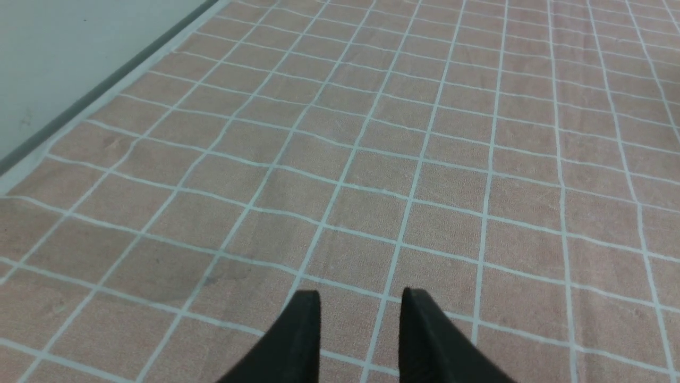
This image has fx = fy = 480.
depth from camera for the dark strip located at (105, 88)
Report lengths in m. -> Approx. 0.390 meters
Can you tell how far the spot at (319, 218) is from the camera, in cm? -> Approx. 28.2 centimeters
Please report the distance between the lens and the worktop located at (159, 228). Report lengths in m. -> Approx. 0.268 meters
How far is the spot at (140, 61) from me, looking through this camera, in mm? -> Approx. 416 millimeters
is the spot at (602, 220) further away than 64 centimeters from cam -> No
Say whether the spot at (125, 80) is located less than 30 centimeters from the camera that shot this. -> No
